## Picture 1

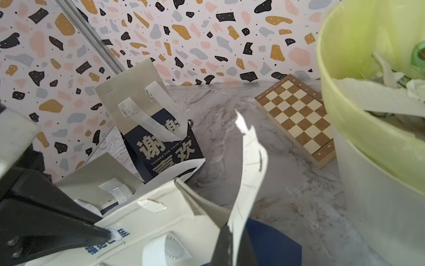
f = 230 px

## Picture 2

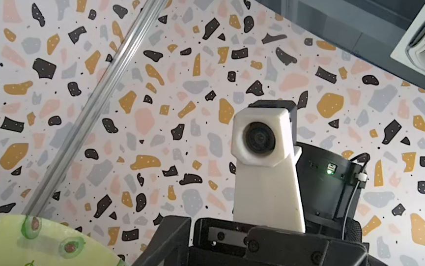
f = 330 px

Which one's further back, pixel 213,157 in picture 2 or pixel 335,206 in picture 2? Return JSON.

{"answer": "pixel 213,157 in picture 2"}

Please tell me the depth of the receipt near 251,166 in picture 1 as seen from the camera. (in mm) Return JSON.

{"answer_mm": 95}

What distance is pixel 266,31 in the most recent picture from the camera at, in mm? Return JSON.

{"answer_mm": 827}

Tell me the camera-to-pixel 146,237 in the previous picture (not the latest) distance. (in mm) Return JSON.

{"answer_mm": 214}

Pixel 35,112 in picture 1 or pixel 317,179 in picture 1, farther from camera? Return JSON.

{"answer": "pixel 35,112 in picture 1"}

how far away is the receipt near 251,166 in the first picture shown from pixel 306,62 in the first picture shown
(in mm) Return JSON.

{"answer_mm": 586}

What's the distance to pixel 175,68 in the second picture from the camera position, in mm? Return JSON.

{"answer_mm": 842}

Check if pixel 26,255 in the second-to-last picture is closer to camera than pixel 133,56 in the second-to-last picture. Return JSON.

{"answer": true}

